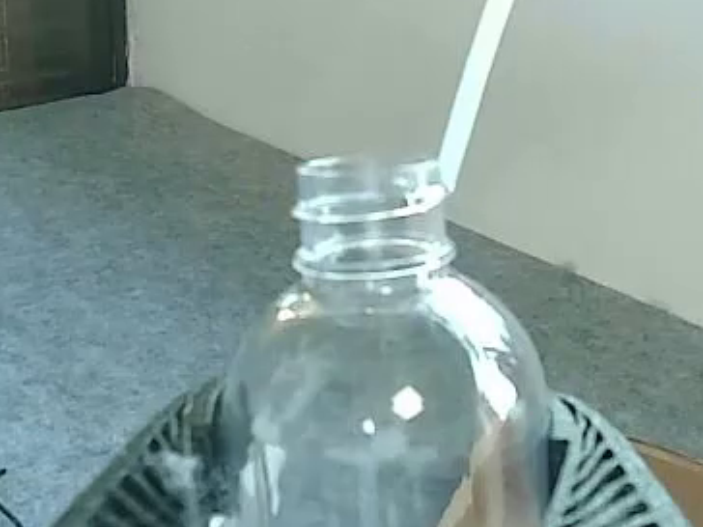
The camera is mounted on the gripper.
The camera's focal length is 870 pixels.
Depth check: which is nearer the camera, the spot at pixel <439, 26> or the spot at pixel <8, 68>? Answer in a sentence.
The spot at pixel <439, 26> is the nearer one.

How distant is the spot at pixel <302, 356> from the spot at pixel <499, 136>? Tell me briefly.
Around 0.484 metres, point to point.

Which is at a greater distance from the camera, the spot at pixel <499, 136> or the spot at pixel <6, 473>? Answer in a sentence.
The spot at pixel <499, 136> is deeper.

